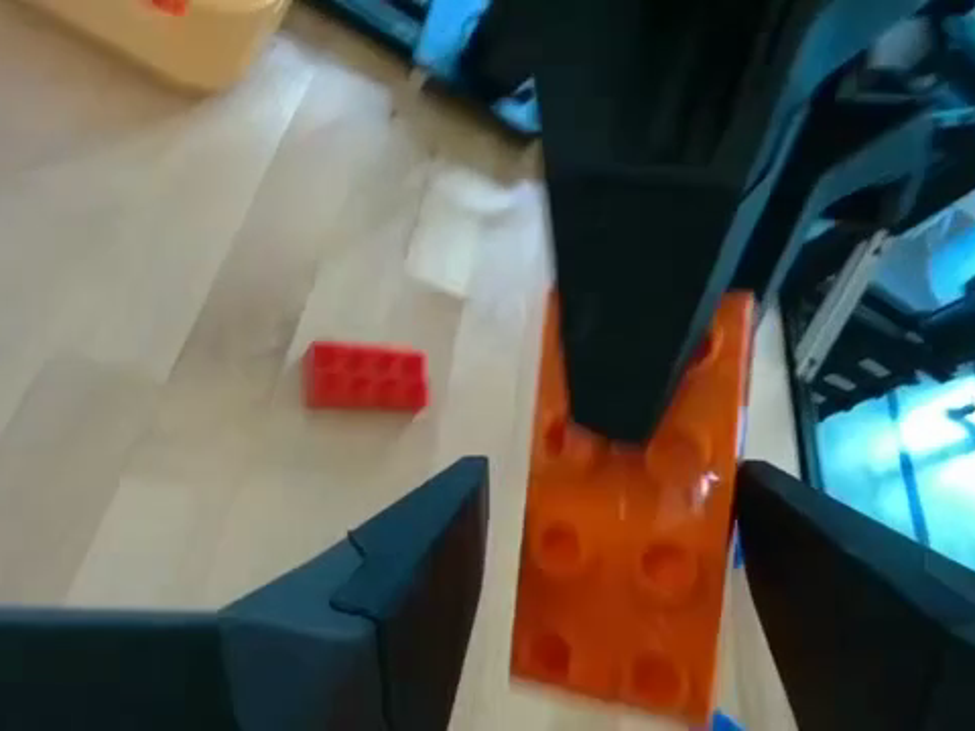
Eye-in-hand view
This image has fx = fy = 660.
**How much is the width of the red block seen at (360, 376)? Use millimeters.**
The width of the red block seen at (360, 376) is 34 millimeters.

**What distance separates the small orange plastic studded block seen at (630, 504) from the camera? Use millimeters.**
Measured from the camera, the small orange plastic studded block seen at (630, 504) is 100 millimeters away.

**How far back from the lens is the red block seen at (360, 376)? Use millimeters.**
The red block seen at (360, 376) has a depth from the camera of 361 millimeters.

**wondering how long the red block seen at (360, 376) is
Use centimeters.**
Physically, the red block seen at (360, 376) is about 6.6 centimeters in length.

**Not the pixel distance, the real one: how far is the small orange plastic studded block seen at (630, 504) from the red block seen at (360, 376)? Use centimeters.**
The real-world distance between the small orange plastic studded block seen at (630, 504) and the red block seen at (360, 376) is approximately 28.6 centimeters.

